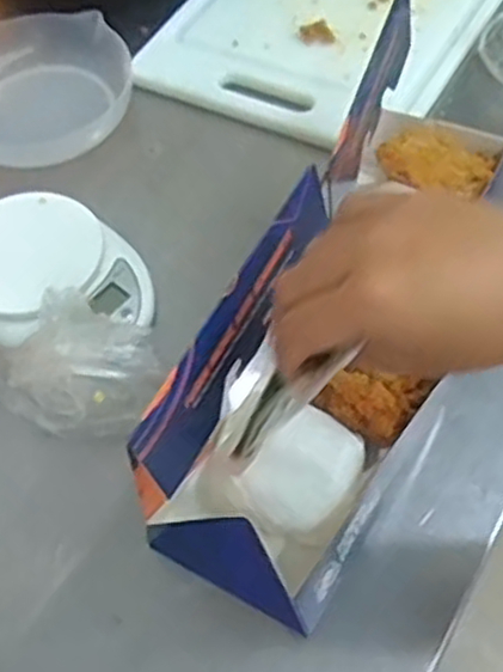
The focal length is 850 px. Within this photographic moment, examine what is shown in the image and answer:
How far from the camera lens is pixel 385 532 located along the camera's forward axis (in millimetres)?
494

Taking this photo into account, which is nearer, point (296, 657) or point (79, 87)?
point (296, 657)

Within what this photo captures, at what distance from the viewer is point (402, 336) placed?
314mm

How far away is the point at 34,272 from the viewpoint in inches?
23.01

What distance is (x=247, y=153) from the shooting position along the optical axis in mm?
684

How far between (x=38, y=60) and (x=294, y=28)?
0.713 feet

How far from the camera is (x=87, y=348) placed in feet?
1.68

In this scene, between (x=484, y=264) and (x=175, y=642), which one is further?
(x=175, y=642)

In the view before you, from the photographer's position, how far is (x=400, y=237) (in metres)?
0.32

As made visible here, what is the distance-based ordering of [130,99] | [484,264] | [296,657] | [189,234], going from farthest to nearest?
[130,99] → [189,234] → [296,657] → [484,264]

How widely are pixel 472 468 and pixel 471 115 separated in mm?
312

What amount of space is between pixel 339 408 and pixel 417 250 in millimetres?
193

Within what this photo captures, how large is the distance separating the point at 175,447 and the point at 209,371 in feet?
0.13

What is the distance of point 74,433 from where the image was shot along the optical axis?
530 millimetres

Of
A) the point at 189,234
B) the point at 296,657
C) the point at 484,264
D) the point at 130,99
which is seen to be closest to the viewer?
the point at 484,264

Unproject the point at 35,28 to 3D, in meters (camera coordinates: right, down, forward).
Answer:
(-0.183, -0.259, 0.739)

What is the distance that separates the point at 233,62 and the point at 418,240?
45.6 cm

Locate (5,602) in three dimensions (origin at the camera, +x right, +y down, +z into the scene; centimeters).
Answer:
(-14.6, 15.7, 49.1)

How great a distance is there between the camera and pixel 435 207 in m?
0.33

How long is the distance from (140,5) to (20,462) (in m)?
0.47

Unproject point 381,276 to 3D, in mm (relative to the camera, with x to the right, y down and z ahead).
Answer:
(48, -21, 316)

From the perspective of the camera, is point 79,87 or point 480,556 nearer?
point 480,556

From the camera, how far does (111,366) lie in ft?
1.65
